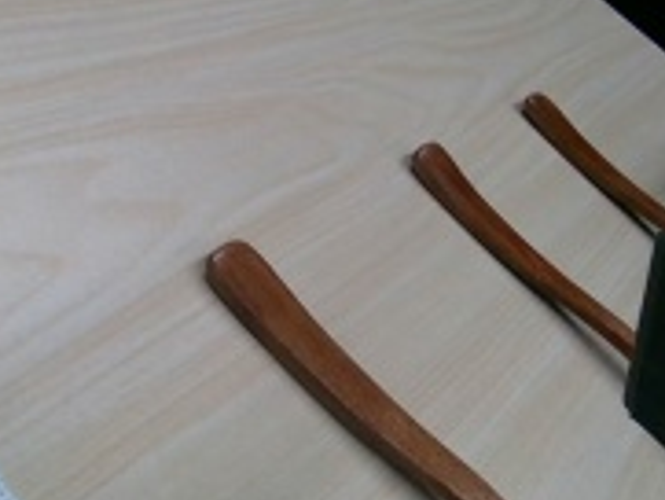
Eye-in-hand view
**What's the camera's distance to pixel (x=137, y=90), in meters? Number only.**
0.234

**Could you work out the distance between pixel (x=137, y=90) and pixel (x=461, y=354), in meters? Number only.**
0.122

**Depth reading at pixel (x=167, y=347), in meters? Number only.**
0.183

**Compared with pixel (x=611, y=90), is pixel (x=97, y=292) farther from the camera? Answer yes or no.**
no

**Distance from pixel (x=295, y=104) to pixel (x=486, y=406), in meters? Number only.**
0.116

